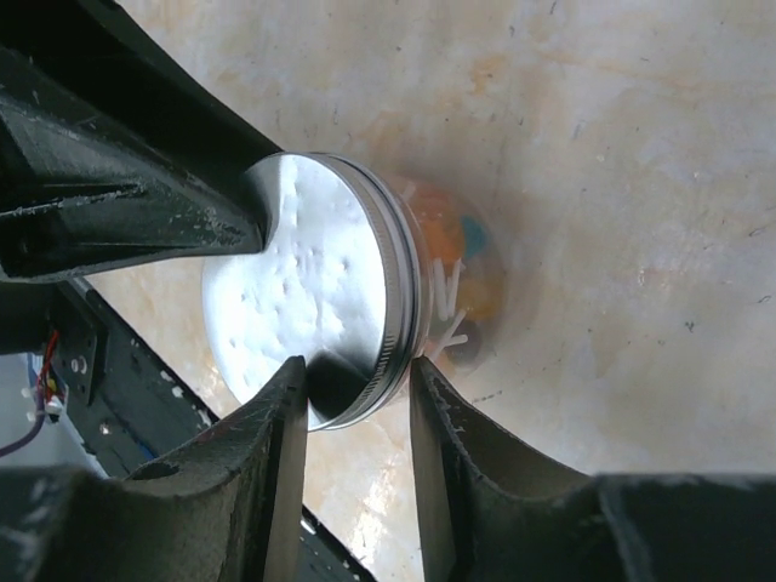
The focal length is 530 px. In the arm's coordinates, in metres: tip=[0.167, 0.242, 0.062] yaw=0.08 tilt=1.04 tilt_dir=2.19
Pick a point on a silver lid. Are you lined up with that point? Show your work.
Silver lid: at (314, 300)
Where the gripper would land if lowered vertically: (466, 347)
Gap right in the image ≈ -0.007 m
Gap up in the image ≈ 0.020 m
Image right, in the arm's axes = (cos(yaw), sin(yaw)) = (cos(0.08), sin(0.08)) = (0.997, 0.080)
Image up, in the arm's axes = (-sin(yaw), cos(yaw)) = (-0.080, 0.997)
Move = gap right × image right + gap up × image up = -0.007 × (0.997, 0.080) + 0.020 × (-0.080, 0.997) = (-0.009, 0.019) m
New position = tip + move = (0.167, 0.242) + (-0.009, 0.019) = (0.158, 0.261) m
Length of the move = √((-0.009)² + 0.019²) = 0.021 m
Lined up (within 0.02 m)? 0.021 ≥ 0.02, so no
